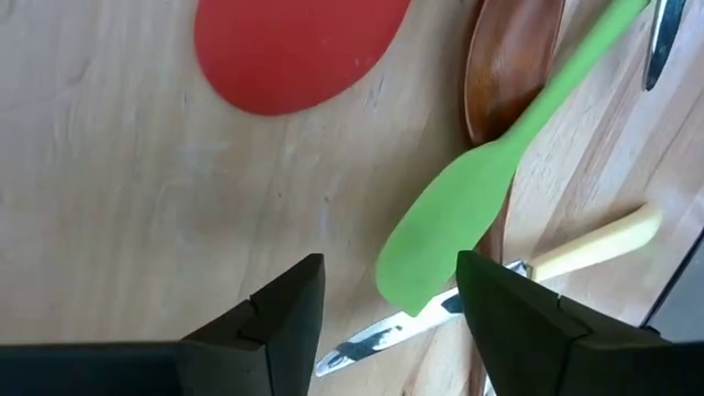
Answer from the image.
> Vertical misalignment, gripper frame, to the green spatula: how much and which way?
Up 0.006 meters.
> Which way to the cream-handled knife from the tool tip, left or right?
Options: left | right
right
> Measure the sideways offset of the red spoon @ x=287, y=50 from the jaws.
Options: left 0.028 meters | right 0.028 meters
left 0.028 meters
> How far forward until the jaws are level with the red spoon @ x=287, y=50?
0.007 meters.
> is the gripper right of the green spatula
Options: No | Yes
No
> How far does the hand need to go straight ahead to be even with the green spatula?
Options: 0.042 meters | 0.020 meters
0.020 meters
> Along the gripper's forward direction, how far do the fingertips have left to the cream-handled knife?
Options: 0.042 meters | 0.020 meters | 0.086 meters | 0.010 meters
0.086 meters
